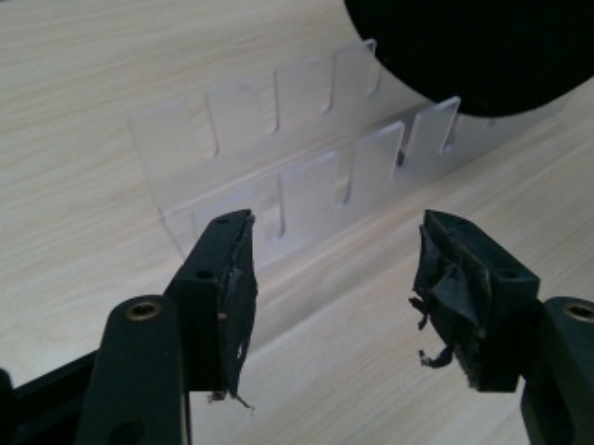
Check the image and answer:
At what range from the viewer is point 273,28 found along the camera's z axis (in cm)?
36.8

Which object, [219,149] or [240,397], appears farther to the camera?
[219,149]

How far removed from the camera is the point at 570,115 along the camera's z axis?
1.033ft

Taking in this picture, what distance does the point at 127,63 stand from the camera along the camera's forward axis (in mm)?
322

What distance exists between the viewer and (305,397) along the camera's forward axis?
188 mm

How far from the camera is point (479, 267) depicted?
0.257 ft

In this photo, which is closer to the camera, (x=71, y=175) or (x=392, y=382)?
(x=392, y=382)

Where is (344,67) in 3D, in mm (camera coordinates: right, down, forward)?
(27, -88, 226)

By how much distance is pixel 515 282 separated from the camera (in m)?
0.072

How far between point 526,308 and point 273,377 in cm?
14.4

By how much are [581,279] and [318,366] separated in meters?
0.158

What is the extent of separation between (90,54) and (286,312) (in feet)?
0.887

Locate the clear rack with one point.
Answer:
(301, 167)

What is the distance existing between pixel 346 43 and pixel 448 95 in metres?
0.182

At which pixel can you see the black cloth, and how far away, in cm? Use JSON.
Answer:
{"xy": [505, 47], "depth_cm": 19.0}

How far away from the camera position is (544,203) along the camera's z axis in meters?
0.258

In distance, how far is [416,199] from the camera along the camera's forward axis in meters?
0.265

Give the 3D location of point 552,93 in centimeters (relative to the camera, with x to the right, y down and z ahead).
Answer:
(12.1, -6.1, 18.7)

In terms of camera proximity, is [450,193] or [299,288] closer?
[299,288]
